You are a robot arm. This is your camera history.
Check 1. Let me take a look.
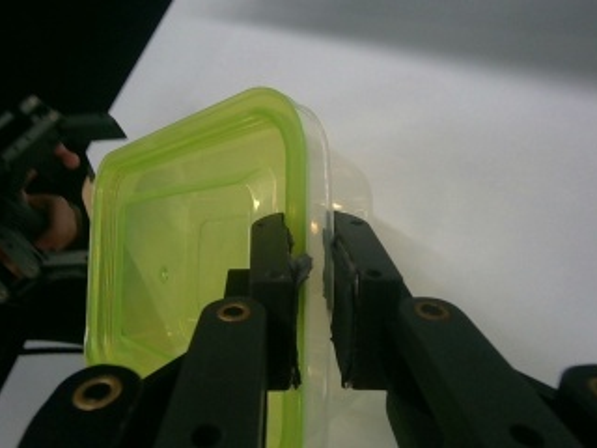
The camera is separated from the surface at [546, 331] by 128 mm.
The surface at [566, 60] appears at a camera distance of 151 mm.
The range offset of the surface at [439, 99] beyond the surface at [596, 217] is 51 mm.
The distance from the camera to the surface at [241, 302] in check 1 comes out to 74 mm.
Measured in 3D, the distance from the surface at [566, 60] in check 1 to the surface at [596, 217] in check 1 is 61 mm.
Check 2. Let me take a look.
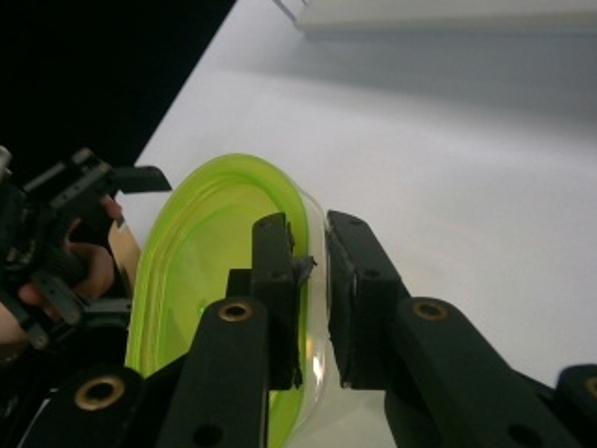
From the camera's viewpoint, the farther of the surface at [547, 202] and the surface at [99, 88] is the surface at [99, 88].
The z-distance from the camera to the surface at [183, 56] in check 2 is 1103 mm.
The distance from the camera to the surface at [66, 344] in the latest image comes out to 242 mm.
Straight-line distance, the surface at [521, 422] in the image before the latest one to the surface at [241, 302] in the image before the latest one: 45 mm.
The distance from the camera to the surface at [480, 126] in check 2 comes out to 197 mm.
